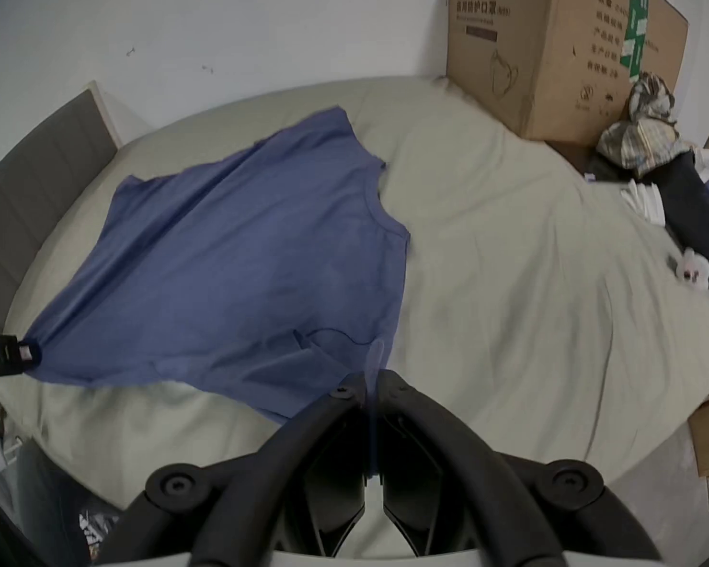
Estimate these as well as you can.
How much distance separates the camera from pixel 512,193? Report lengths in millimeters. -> Maybe 367 mm.
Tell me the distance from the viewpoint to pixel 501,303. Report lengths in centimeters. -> It's roughly 26.3 cm from the lens.
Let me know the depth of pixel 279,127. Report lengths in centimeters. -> Close to 57.6 cm.
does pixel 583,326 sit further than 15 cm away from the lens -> Yes.
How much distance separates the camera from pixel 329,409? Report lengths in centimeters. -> I'd say 8.1 cm.
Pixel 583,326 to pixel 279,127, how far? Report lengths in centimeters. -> Estimated: 70.8 cm.
